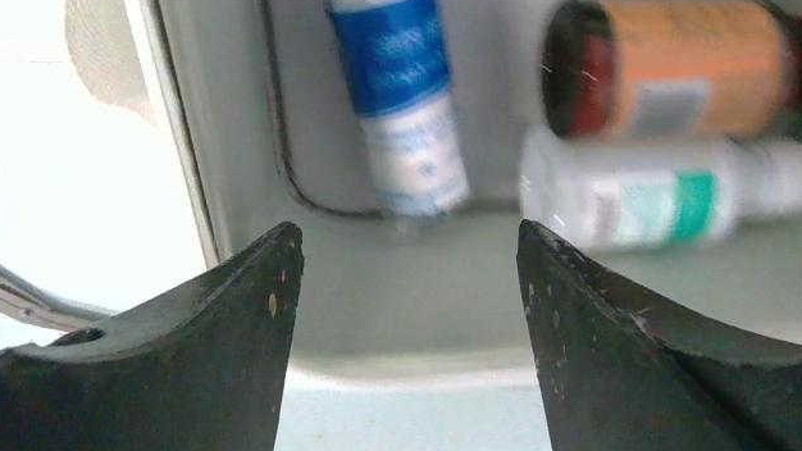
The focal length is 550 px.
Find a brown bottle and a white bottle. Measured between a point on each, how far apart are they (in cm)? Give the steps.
Brown bottle: pixel (660, 68), depth ≈ 15.8 cm
White bottle: pixel (645, 194), depth ≈ 18.3 cm
Gap in the image plane ≈ 3.8 cm
Depth gap = 18.3 − 15.8 = 2.5 cm
Straight-line distance = √(gap in the image plane² + depth gap²) = √(3.8² + 2.5²) = 4.5 cm
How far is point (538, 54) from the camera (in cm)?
19.6
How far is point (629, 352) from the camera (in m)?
0.073
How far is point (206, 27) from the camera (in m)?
0.124
